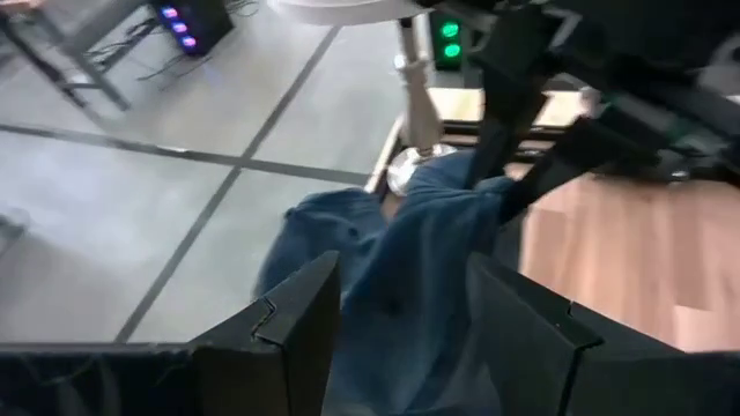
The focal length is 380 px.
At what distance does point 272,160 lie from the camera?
213.2 centimetres

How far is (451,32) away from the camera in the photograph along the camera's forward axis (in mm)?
1947

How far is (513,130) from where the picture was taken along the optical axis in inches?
6.14

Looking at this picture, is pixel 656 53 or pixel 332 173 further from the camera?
pixel 332 173

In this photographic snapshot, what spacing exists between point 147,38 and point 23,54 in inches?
33.75

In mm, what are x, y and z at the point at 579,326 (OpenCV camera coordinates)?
(36, 20, 65)

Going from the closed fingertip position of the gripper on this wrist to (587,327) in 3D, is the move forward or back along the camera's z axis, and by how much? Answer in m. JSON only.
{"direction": "back", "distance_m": 0.046}

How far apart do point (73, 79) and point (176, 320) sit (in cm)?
251.0

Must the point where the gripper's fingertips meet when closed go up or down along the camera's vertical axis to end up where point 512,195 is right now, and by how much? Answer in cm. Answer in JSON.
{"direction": "up", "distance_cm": 2.6}

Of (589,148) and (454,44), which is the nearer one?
(589,148)

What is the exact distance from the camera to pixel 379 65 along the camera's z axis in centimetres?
243.4

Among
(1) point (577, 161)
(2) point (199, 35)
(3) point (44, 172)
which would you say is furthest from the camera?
(2) point (199, 35)

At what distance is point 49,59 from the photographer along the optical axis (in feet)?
9.632

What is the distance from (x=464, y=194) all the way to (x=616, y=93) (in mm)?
65

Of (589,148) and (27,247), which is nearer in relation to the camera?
(589,148)

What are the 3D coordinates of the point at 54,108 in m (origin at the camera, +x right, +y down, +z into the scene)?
(-2.746, -0.894, 3.202)

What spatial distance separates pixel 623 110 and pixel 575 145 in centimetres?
1.9

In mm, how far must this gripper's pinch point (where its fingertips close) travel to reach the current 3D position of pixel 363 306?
59

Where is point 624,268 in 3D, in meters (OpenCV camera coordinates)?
(0.328, 0.075, 0.483)

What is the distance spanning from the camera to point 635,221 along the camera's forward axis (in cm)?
51.7

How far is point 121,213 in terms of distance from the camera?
2.176 m

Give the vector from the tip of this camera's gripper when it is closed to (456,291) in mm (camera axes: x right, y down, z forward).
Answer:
(24, 13, 42)

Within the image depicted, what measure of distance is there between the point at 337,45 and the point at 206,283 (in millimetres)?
1899

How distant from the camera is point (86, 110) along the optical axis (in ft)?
10.052

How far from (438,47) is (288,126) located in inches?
38.74

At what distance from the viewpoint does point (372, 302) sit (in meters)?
0.162

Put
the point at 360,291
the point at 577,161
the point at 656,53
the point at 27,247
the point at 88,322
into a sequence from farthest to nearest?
the point at 27,247
the point at 88,322
the point at 360,291
the point at 577,161
the point at 656,53
